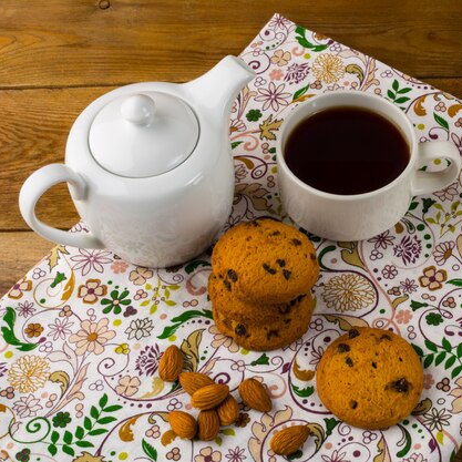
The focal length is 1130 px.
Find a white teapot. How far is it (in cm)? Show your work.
Location: (149, 170)
Opposite edges: (60, 243), (253, 77)
Size in pixels = sqrt((253 - 60)^2 + (243 - 77)^2) = 255 px
True size: about 14.1 cm
Distance from the camera = focal length * true size / size in pixels = 1130 * 14.1 / 255 = 62.5 cm
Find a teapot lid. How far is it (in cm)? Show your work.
Location: (143, 134)
Opposite edges: (90, 144), (198, 124)
Size in pixels = sqrt((198 - 90)^2 + (144 - 124)^2) = 110 px
True size: about 6.0 cm
Distance from the camera = focal length * true size / size in pixels = 1130 * 6.0 / 110 = 61.6 cm
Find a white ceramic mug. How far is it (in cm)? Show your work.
Location: (372, 202)
Opposite edges: (281, 193), (459, 155)
Size in pixels = sqrt((459 - 281)^2 + (193 - 155)^2) = 182 px
True size: about 10.9 cm
Distance from the camera = focal length * true size / size in pixels = 1130 * 10.9 / 182 = 67.7 cm
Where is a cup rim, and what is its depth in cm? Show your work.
Location: (357, 104)
Opposite edges: (277, 149), (416, 136)
Size in pixels = sqrt((416 - 277)^2 + (149 - 136)^2) = 140 px
True size: about 8.4 cm
Distance from the camera = focal length * true size / size in pixels = 1130 * 8.4 / 140 = 67.8 cm
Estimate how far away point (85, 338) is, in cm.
68.4
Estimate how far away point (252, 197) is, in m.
0.74
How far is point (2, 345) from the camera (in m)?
0.68
